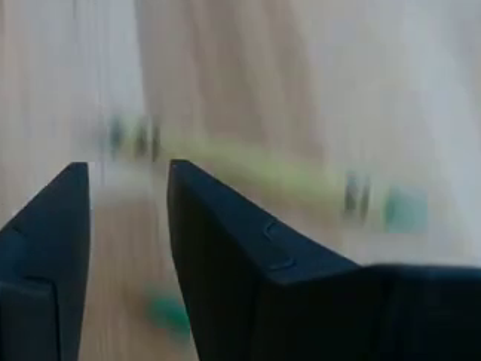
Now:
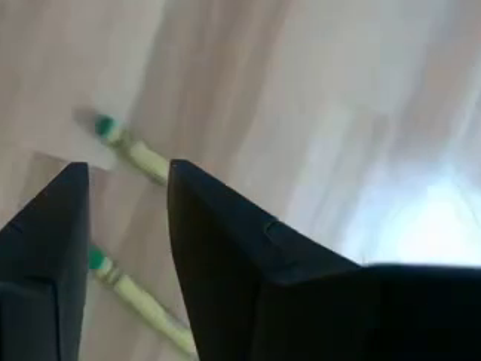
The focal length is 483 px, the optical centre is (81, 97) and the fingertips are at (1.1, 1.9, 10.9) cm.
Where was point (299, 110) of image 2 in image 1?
[364, 37]
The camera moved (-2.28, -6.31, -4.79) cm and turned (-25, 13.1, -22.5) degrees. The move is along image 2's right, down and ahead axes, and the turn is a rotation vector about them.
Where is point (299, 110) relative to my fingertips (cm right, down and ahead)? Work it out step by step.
Same point in image 1: (364, 37)
Lens distortion: small
Without the rotation = (364, 37) rotated by (25, -13.1, 22.5) degrees = (295, -79)
Parallax in y = -79 − 110 = -189 px
Pixels from centre = -79 − 97 = -176 px
Depth = (focal length × move down − pixels from centre × move ahead) / parallax = (483 × (-6.31) − (-176) × (-4.79)) / (-189) = (-3047.73 − 843.04) / (-189) = -3890.77 / (-189) = 20.6 cm
Right of the camera = (x − centre x) × depth / focal length = (299 − 81) × 20.6 / 483 = 9.3 cm
Down from the camera = (y − centre y) × depth / focal length = (110 − 97) × 20.6 / 483 = 0.6 cm
From the fingertips = (right, down, depth) − fingertips = (9.3, 0.6, 20.6) − (1.1, 1.9, 10.9) = (8.2, -1.3, 9.7) cm
Is that point where the fingertips would close? no
